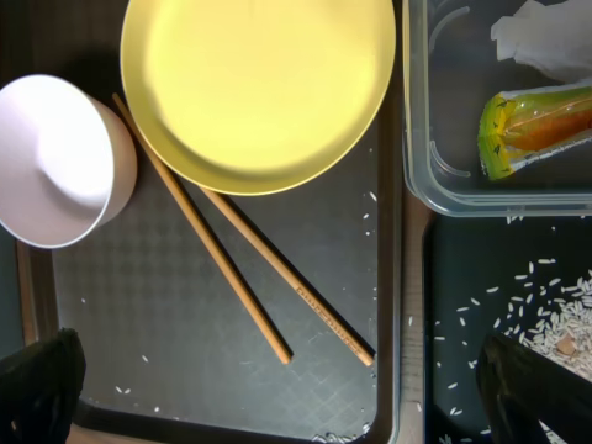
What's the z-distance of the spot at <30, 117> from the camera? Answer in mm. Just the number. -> 293
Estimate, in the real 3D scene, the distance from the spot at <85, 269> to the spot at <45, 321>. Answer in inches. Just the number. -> 2.7
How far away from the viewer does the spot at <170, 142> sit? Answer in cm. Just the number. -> 28.7
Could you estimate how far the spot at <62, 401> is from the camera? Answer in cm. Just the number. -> 8.8
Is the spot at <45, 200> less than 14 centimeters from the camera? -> no
